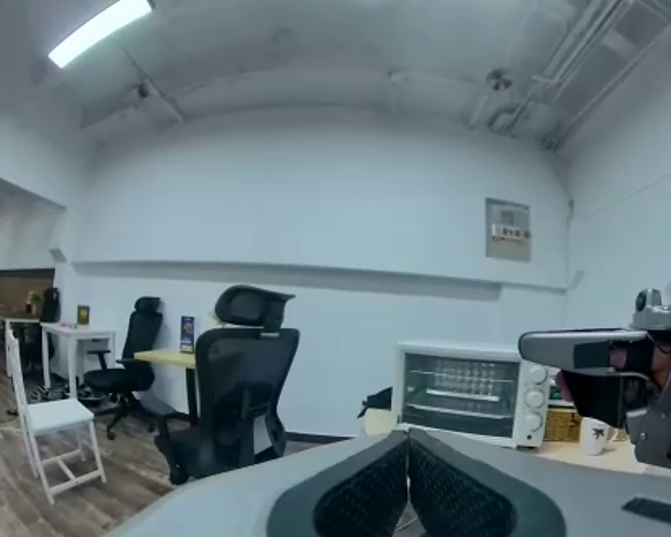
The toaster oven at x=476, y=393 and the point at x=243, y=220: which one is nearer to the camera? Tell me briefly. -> the toaster oven at x=476, y=393
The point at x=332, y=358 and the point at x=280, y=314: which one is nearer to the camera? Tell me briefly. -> the point at x=280, y=314
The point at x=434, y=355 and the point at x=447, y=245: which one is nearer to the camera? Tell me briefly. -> the point at x=434, y=355
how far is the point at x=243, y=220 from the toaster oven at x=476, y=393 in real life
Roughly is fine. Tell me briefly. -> Best guess: 211 centimetres.
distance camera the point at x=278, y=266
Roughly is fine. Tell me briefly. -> It's roughly 208 centimetres from the lens.
